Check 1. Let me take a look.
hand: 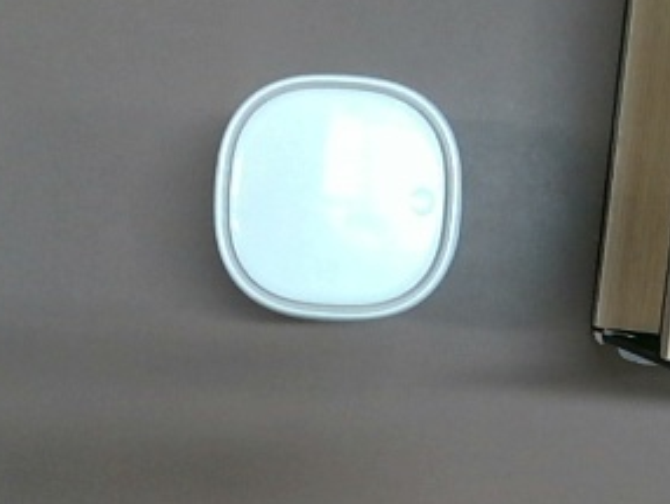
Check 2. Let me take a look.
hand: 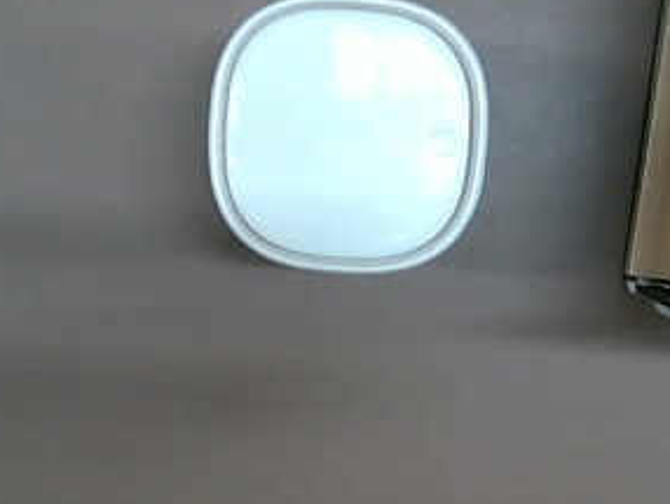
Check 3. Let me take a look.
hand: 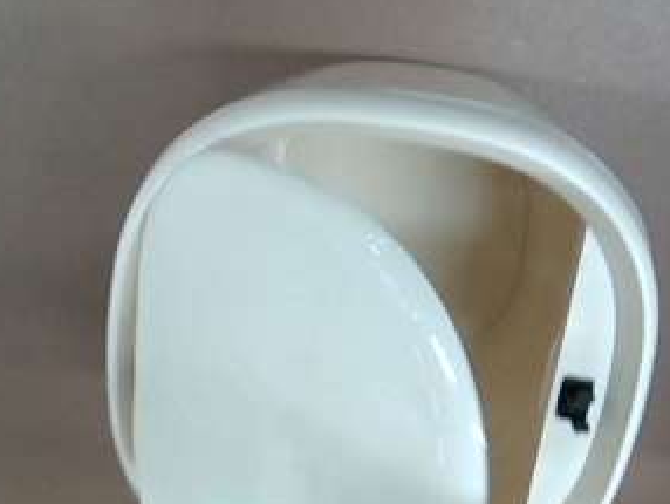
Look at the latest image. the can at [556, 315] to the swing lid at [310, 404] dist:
87 mm
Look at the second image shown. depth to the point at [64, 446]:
594 mm
